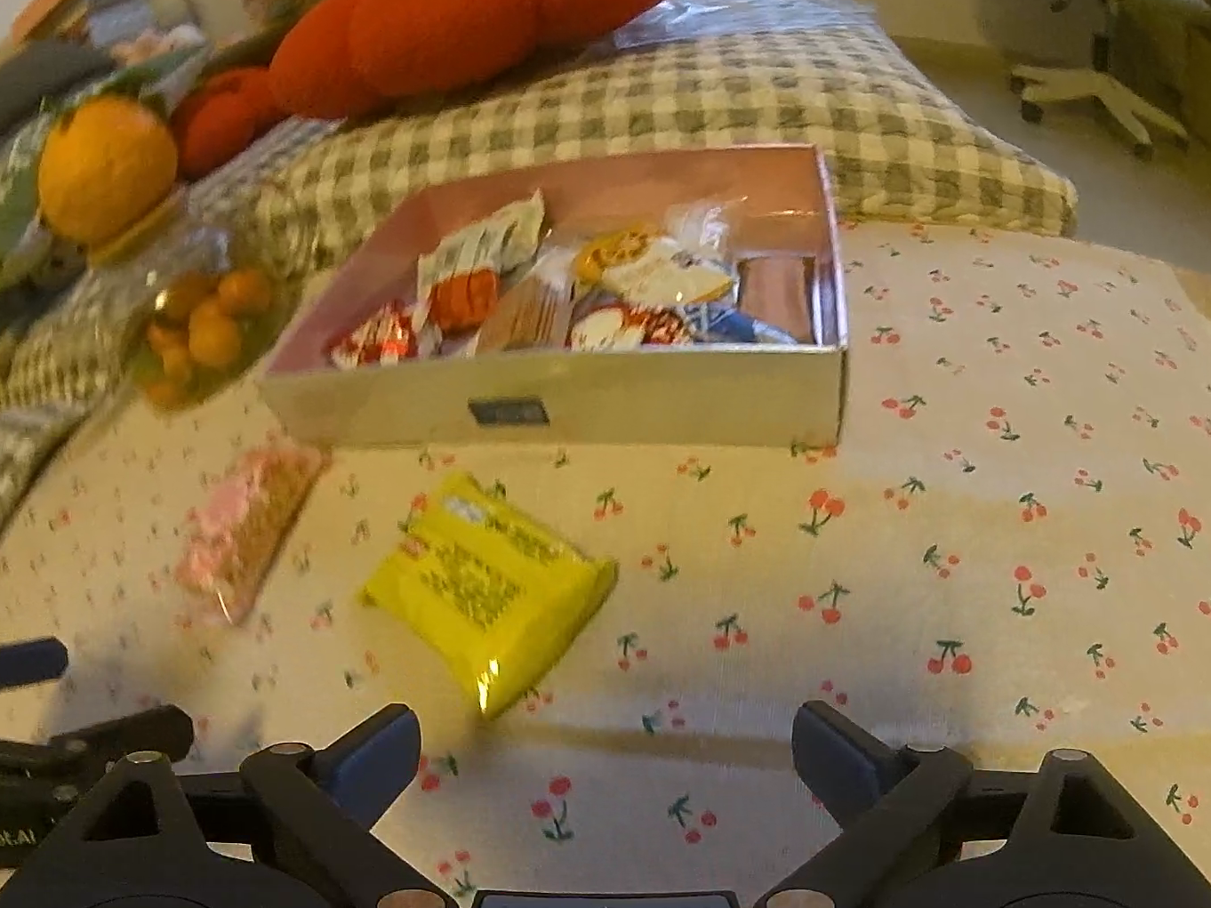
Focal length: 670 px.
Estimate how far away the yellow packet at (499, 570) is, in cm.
21.9
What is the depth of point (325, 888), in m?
0.062
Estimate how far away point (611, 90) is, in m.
0.359
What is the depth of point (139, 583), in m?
0.282
